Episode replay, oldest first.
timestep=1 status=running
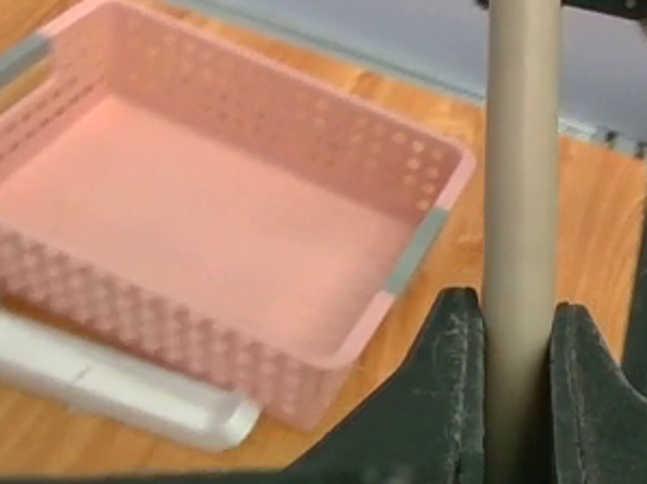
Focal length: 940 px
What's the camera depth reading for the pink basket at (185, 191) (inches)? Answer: 27.1 in or so.
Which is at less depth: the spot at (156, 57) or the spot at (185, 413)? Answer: I'd say the spot at (185, 413).
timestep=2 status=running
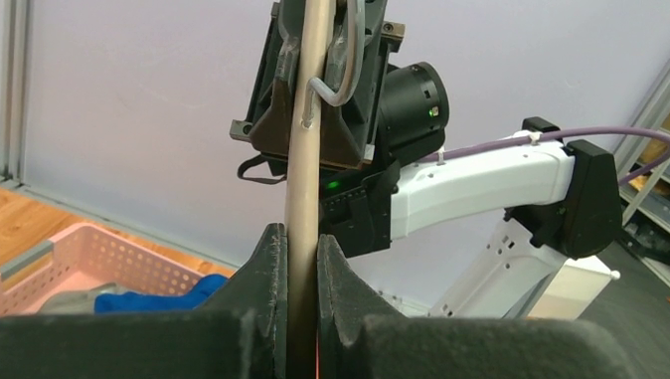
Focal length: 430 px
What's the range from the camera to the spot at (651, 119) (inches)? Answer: Estimated at 27.2 in.
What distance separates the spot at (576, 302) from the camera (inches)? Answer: Somewhere near 73.9 in.
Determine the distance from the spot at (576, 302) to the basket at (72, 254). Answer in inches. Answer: About 76.4 in.
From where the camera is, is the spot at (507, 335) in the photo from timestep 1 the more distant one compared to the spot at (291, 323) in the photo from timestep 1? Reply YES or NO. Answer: NO
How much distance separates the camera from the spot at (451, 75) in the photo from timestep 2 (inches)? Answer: Depth: 27.4 in.
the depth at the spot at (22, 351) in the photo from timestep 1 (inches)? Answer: The depth is 22.4 in.
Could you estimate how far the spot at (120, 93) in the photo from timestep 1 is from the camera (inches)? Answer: Approximately 29.2 in.
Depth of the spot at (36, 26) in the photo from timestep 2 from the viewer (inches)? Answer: That's 27.7 in.
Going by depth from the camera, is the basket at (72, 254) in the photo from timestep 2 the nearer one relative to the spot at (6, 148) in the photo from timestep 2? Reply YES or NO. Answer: YES
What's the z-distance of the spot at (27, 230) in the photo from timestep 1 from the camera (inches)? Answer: 21.7 in, roughly.
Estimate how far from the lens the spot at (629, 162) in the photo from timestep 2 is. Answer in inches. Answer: The depth is 28.0 in.
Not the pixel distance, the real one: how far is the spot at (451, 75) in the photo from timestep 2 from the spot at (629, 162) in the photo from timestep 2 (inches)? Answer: About 12.6 in, straight-line.
